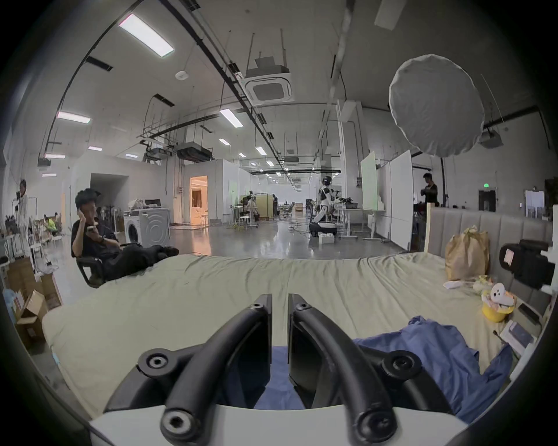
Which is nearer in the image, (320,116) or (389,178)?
(389,178)

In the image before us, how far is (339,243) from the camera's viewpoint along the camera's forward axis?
3.47 metres

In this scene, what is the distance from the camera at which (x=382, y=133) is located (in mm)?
5321

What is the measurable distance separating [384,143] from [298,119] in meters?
3.76

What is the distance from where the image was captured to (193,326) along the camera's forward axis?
402mm

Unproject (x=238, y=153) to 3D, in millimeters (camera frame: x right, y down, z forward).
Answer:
(-1988, -3429, 7493)

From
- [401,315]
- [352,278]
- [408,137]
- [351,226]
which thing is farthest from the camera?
[351,226]

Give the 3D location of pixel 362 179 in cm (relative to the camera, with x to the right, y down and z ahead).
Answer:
(240.5, -128.7, 426.5)

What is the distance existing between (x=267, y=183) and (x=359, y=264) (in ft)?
23.30

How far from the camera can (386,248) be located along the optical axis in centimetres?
283.8

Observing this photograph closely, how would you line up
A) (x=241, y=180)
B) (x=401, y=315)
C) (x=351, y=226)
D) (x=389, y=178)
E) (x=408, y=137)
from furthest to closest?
(x=241, y=180) > (x=351, y=226) > (x=389, y=178) > (x=408, y=137) > (x=401, y=315)

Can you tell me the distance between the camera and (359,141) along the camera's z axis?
5.29m

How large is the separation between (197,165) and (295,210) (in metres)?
4.98

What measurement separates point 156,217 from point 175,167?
5.57 meters

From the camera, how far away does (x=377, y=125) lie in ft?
17.16

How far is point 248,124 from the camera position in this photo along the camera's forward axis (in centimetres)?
596.7

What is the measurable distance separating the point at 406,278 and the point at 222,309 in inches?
33.82

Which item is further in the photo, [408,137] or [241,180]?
[241,180]

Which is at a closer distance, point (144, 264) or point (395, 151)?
point (144, 264)

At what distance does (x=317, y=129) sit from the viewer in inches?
256.14

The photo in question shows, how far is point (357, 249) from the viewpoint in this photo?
2.91m

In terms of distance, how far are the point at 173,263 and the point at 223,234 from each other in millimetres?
4109

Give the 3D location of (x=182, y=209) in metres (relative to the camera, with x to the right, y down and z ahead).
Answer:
(-4.476, -0.648, 6.849)
